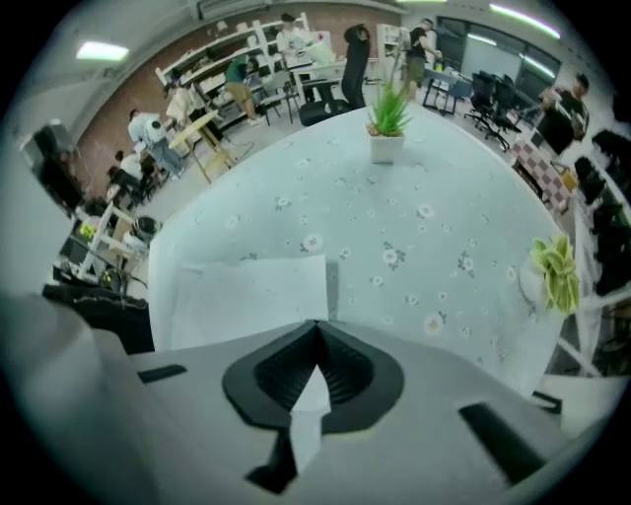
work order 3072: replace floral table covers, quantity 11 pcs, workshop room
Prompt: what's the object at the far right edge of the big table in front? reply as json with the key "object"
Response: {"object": "potted plant"}

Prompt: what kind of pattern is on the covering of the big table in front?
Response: small flowers with leaves

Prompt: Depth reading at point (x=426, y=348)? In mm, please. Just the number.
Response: 116

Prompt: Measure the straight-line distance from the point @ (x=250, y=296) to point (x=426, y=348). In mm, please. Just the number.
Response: 201

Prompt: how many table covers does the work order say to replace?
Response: 11 pcs

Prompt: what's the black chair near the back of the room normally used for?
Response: sitting on

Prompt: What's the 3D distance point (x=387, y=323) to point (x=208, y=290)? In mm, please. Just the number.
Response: 223

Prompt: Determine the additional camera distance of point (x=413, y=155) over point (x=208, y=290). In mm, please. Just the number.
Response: 27

